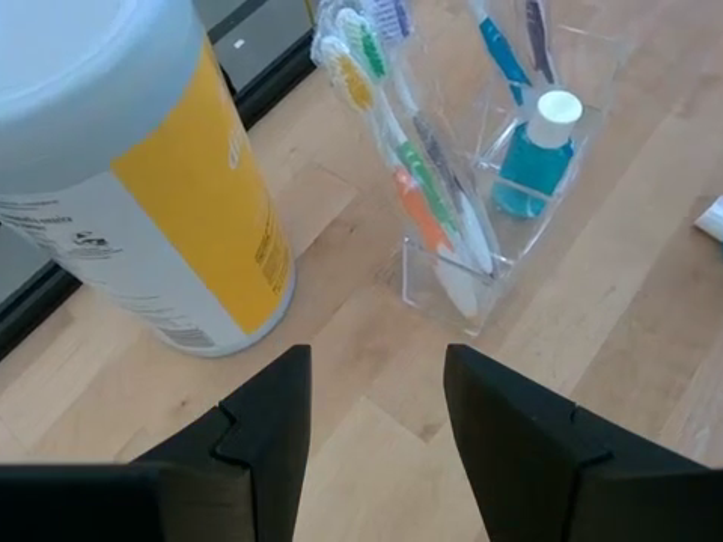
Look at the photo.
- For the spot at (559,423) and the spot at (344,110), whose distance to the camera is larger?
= spot at (344,110)
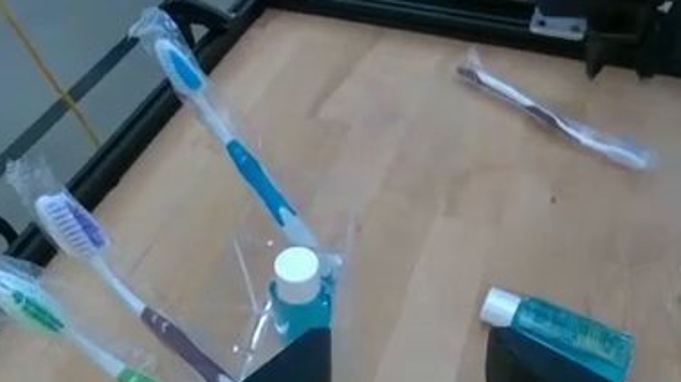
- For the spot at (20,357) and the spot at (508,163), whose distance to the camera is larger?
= spot at (508,163)
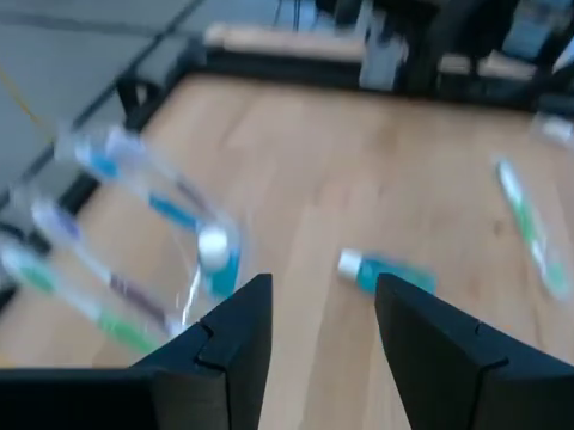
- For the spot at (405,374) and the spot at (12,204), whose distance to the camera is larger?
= spot at (12,204)
